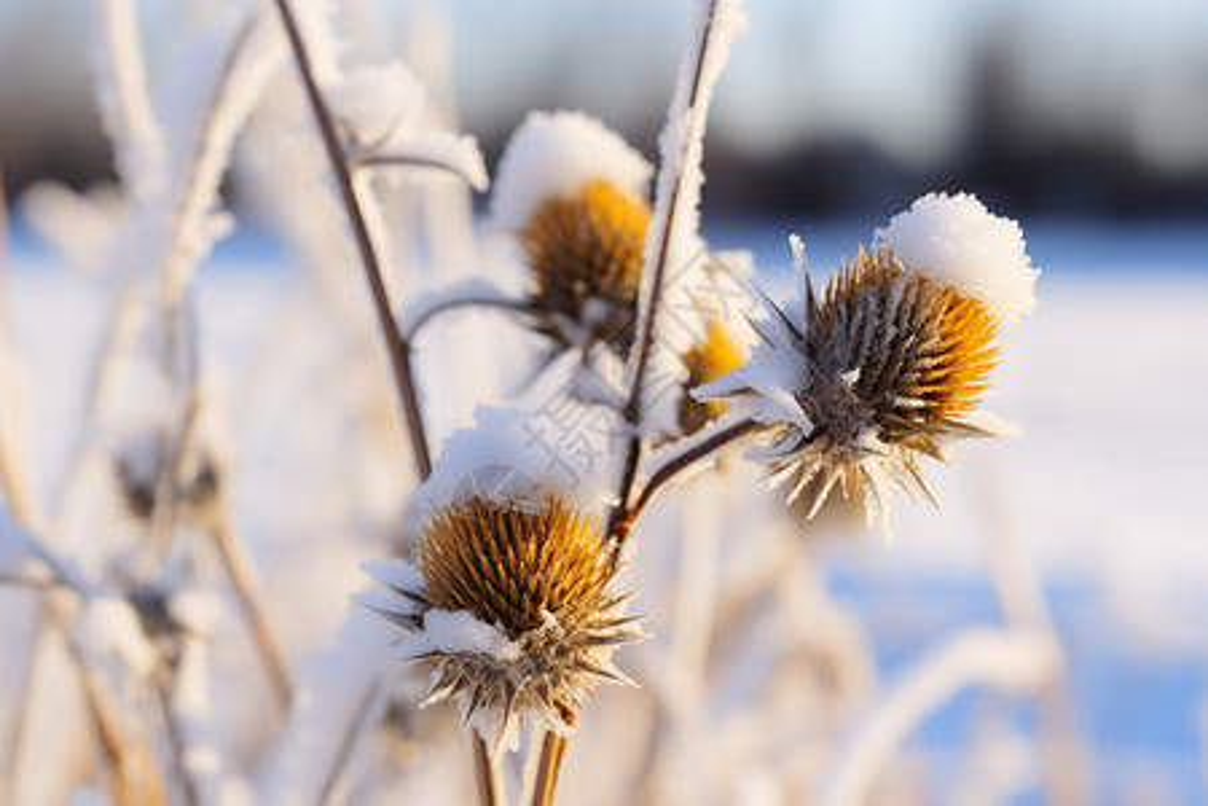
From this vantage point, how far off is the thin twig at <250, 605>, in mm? 367 mm
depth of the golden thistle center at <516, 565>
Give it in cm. 21.1 cm
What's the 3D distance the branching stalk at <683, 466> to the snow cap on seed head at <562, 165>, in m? 0.073 m
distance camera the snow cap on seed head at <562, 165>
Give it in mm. 277 mm
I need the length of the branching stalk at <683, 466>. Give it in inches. 0.8 in
